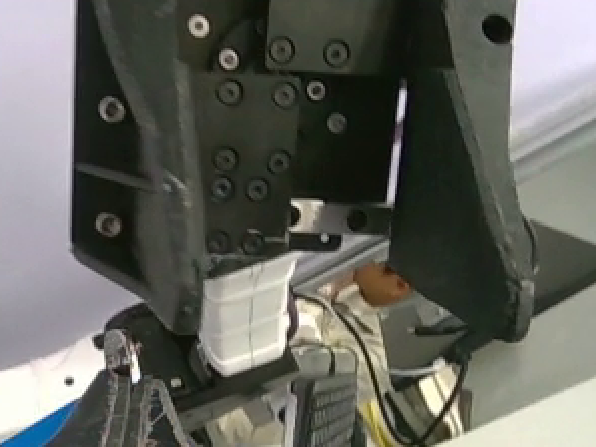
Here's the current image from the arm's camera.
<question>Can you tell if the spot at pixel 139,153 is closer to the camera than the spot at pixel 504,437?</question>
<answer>Yes</answer>
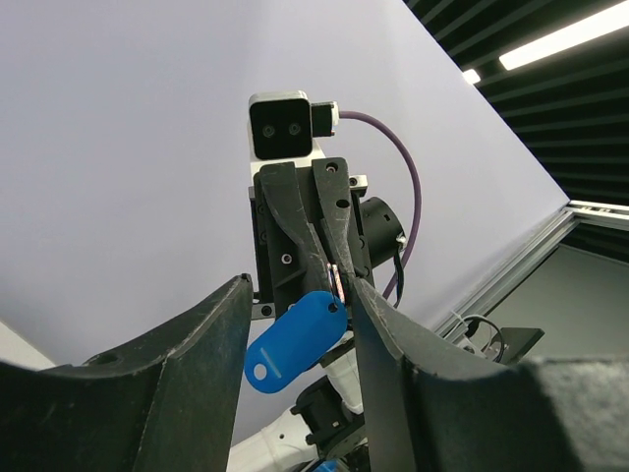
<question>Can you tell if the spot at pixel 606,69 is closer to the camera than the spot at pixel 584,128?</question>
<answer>Yes</answer>
